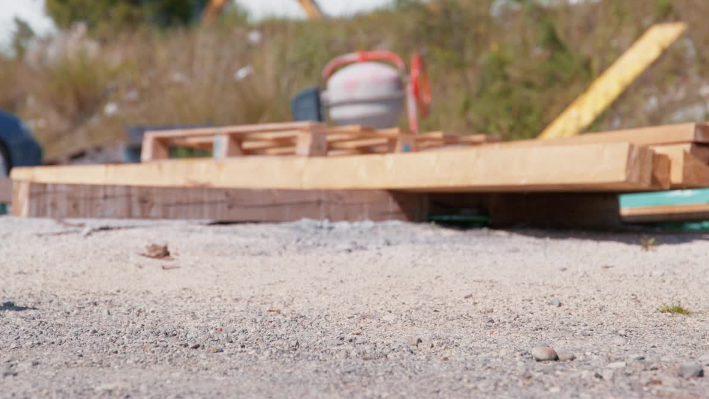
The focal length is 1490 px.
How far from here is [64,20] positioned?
38.0 meters

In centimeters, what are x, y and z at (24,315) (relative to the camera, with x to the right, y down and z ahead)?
(-106, 37, 477)

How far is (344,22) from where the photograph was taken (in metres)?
31.6

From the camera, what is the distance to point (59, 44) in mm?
32910

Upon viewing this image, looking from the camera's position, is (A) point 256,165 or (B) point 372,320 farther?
(A) point 256,165

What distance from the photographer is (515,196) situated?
10575 millimetres

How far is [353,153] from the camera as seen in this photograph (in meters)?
12.6

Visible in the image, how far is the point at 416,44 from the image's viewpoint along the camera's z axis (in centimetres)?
2496

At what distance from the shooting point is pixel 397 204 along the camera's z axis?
9.68 m

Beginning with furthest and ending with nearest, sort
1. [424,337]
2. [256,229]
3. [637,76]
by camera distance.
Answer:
[637,76]
[256,229]
[424,337]

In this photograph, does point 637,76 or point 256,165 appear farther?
point 637,76

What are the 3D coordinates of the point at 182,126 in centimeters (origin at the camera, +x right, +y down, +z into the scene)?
(-188, -80, 1625)

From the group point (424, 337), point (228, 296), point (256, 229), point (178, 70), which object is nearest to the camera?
point (424, 337)

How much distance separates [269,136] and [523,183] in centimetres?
361

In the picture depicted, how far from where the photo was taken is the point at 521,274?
6593 mm

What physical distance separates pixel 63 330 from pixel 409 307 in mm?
1356

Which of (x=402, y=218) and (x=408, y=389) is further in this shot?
(x=402, y=218)

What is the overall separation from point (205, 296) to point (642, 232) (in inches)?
202

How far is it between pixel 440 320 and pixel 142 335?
107cm

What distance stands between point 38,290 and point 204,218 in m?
3.67

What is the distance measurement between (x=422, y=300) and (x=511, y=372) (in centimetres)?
196

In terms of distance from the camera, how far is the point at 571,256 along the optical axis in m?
7.62

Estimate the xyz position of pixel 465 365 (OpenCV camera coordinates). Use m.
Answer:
(0.28, 0.41, 3.70)
